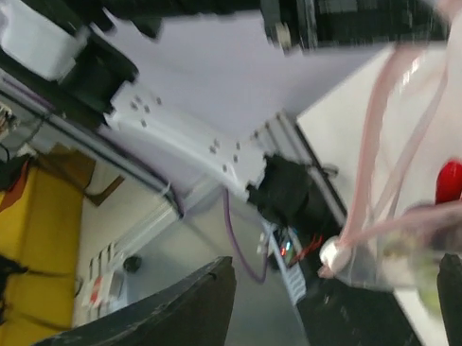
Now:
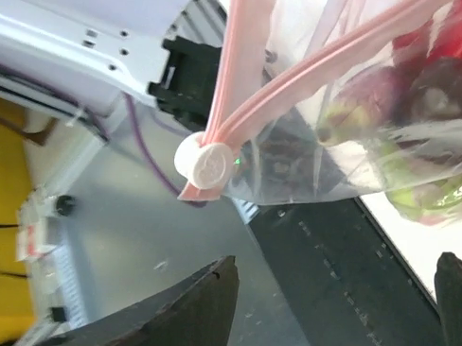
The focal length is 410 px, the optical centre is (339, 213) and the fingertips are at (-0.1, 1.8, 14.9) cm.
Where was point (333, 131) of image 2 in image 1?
[392, 250]
